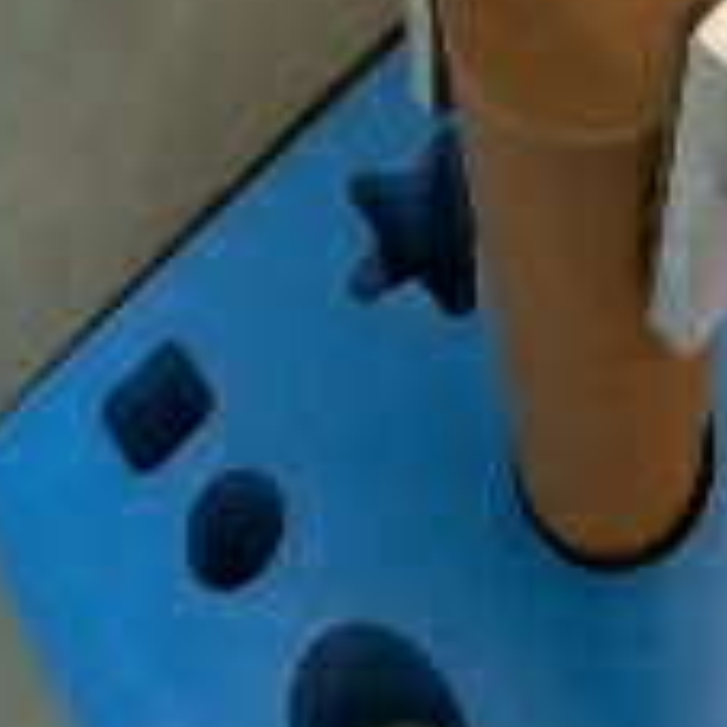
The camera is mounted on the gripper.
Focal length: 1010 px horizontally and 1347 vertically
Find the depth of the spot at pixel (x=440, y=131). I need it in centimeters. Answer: Approximately 26.2 centimeters.
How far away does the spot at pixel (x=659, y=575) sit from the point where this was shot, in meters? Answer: It's 0.198 meters away.
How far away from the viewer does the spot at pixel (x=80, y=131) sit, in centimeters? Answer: The spot at pixel (x=80, y=131) sits about 31.7 centimeters away.
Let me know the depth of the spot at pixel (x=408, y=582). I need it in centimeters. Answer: Maybe 21.1 centimeters.
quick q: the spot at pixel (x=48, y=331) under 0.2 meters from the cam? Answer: no
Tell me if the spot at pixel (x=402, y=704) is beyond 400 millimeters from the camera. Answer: no
